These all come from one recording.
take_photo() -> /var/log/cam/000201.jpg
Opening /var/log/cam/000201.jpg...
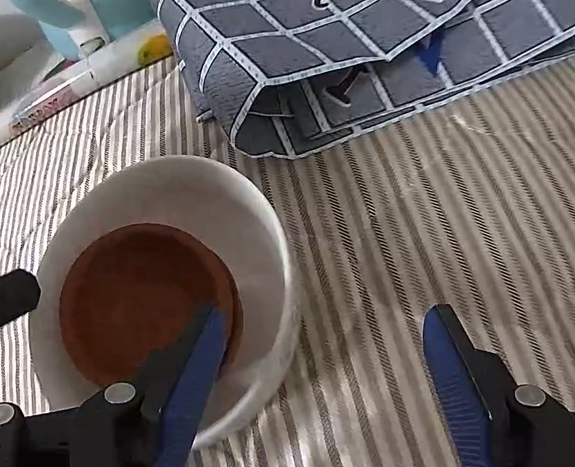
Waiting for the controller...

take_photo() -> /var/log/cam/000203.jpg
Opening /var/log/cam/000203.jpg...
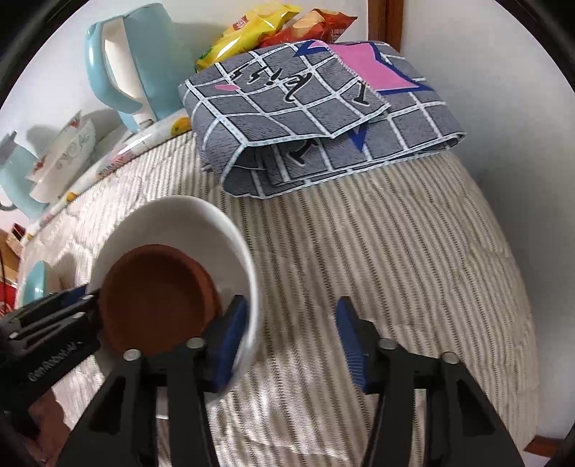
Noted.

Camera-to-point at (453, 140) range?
about 15.9 centimetres

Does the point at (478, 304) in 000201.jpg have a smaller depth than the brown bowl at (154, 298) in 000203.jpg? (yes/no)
no

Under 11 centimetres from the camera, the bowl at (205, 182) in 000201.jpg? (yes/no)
no

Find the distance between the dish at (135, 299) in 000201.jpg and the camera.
about 16.6 centimetres

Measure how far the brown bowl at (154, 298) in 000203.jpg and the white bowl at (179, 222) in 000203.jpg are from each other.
about 4.9 centimetres

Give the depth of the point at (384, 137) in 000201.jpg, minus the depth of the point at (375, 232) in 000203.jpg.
6.7 centimetres

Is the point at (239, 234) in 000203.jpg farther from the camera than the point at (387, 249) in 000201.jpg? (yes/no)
no

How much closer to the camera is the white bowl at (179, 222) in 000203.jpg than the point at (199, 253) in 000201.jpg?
4.2 centimetres

